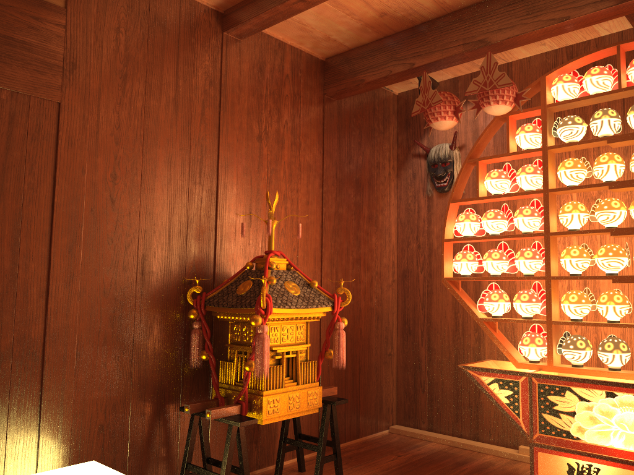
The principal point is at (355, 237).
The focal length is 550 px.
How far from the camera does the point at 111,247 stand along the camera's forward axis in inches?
97.1

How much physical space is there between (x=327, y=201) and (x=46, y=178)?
1.70 metres

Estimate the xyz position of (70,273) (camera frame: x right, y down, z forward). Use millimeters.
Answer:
(-1205, 153, 2318)

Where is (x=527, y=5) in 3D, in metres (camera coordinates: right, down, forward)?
(0.85, -1.15, 2.72)

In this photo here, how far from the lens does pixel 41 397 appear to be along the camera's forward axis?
2.21 meters

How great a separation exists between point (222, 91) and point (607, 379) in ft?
8.15

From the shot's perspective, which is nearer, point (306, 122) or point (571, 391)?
point (571, 391)

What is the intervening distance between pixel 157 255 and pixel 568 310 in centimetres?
200

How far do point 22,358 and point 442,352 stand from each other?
254 cm

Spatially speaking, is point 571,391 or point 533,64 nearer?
point 571,391

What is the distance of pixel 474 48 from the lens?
2.89m

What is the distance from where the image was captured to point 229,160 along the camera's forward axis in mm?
2979

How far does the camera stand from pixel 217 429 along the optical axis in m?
2.83

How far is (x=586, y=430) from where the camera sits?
8.00ft

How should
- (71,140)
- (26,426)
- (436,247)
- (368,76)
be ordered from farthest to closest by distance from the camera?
(436,247) > (368,76) > (71,140) > (26,426)

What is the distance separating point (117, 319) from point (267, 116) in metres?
1.43

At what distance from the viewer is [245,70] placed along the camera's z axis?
311cm

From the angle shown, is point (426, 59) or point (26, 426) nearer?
point (26, 426)

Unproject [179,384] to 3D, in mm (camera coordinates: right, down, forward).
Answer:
(-864, 722, 2686)

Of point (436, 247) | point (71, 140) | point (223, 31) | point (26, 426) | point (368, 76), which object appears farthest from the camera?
point (436, 247)

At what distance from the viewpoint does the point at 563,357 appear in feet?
10.7

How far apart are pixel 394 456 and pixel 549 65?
8.62 ft

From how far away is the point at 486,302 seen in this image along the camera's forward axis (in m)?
2.94
